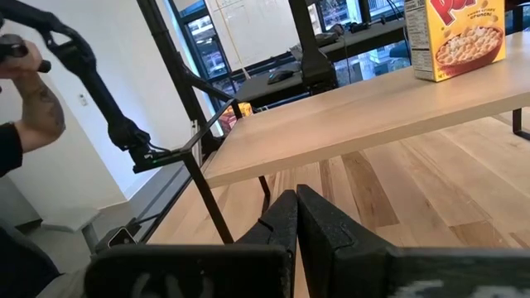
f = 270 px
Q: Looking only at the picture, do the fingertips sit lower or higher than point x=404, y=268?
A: In the picture, the fingertips appear higher than point x=404, y=268.
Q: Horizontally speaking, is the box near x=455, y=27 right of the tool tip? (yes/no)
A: yes
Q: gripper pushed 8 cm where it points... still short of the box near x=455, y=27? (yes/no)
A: yes
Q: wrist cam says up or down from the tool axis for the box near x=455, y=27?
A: The answer is up.
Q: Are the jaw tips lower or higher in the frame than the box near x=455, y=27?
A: In the frame, the jaw tips appear lower than the box near x=455, y=27.
